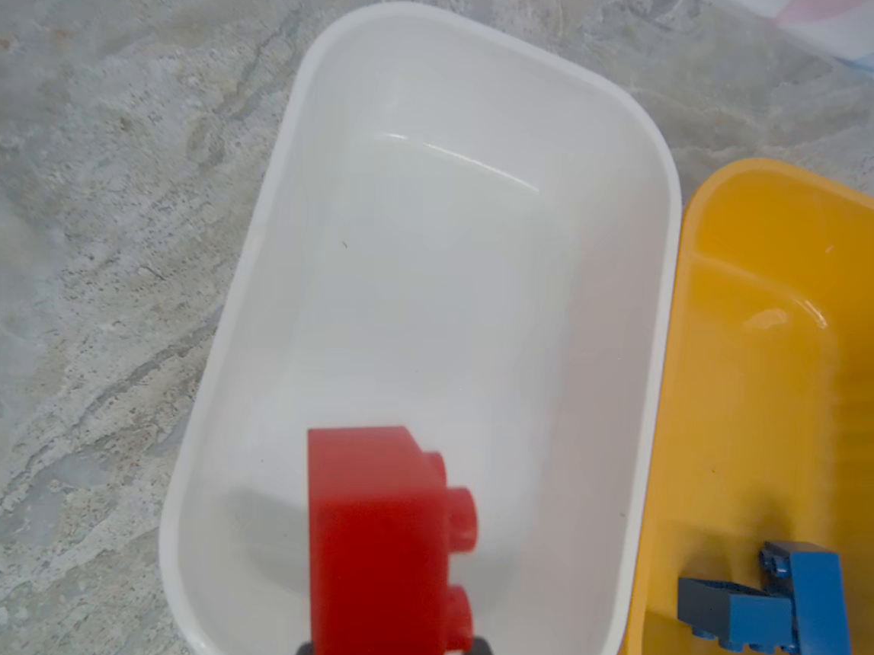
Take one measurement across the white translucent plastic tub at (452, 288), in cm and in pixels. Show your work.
Physical size ≈ 16.4 cm
Edges: (216, 334), (657, 396)
Apparent size = sqrt((657 - 216)^2 + (396 - 334)^2) = 445 px
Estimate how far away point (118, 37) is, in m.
0.247
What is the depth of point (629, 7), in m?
0.308
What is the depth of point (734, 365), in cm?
28.1
